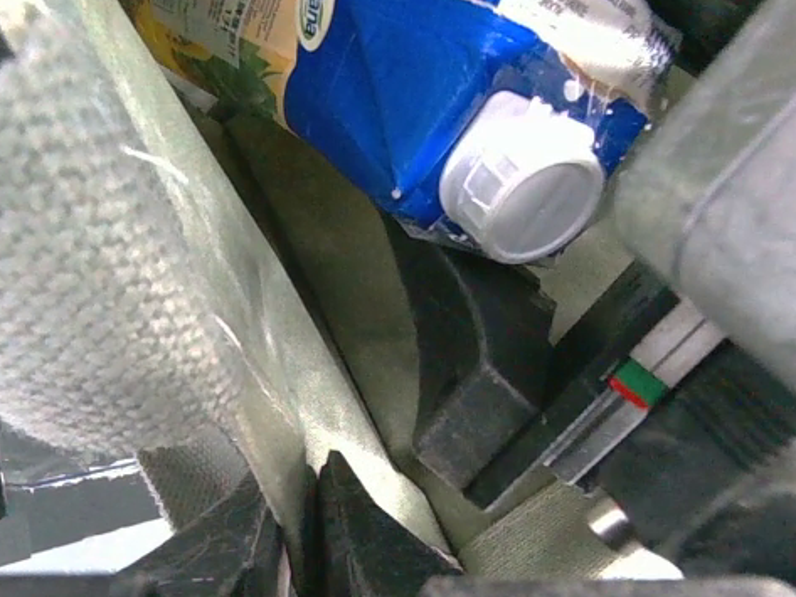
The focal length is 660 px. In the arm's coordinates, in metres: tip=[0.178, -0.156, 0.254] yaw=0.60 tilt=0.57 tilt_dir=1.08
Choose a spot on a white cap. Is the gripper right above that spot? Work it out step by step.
White cap: at (524, 175)
Where the gripper would land: (71, 160)
Offset right in the picture: about 0.048 m
Offset up in the picture: about 0.057 m, ignoring height (the point only appears below the landing spot because of the viewpoint)
Picture right, in the arm's axes = (cos(yaw), sin(yaw)) = (cos(0.60), sin(0.60)) = (0.825, 0.565)
Picture up, in the arm's axes = (-sin(yaw), cos(yaw)) = (-0.565, 0.825)
Move = offset right * picture right + offset up * picture up = 0.048 * (0.825, 0.565) + 0.057 * (-0.565, 0.825) = (0.007, 0.074) m
New position = tip + move = (0.178, -0.156) + (0.007, 0.074) = (0.185, -0.082) m
Distance to move = sqrt(0.007^2 + 0.074^2) = 0.074 m
Lined up (within 0.02 m)? 0.074 >= 0.02, so no
